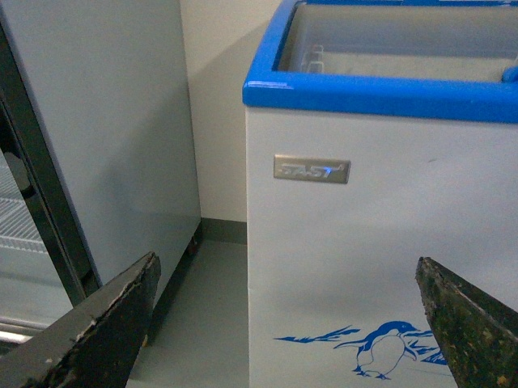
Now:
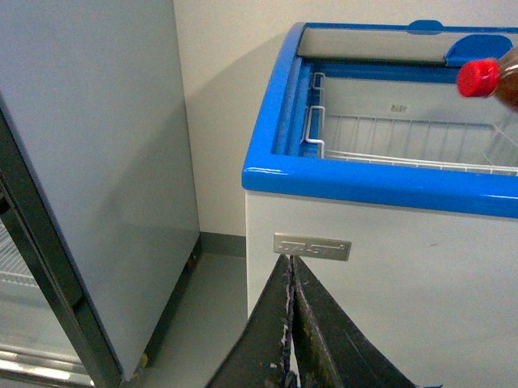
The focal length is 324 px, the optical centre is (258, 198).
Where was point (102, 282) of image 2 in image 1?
[107, 253]
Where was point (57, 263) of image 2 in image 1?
[65, 230]
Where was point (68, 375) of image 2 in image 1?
hidden
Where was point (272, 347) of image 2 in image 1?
on the gripper
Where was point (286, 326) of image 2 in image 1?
on the gripper
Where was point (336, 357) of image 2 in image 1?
on the gripper
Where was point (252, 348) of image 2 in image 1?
on the gripper
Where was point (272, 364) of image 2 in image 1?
on the gripper
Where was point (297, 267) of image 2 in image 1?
on the gripper
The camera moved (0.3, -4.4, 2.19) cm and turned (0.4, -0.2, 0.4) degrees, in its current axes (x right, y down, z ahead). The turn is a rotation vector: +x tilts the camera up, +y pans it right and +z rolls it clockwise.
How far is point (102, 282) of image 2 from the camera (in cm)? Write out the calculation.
In image 1: (107, 253)
Lens distortion: small
Corrected for the turn = (107, 253) rotated by (-0.4, 0.2, -0.4) degrees = (109, 256)
Shift in y = 256 − 282 = -26 px
Pixels from centre = 256 − 198 = 58 px
Depth = (focal length × move down − pixels from centre × move ahead) / shift = (324 × (-4.4) − 58 × 2.19) / (-26) = (-1425.6 − 127.02) / (-26) = -1552.62 / (-26) = 59.7 cm
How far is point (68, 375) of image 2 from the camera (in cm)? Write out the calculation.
In image 1: hidden, so can't triangulate
Depth by eye ≈ 71.7 cm
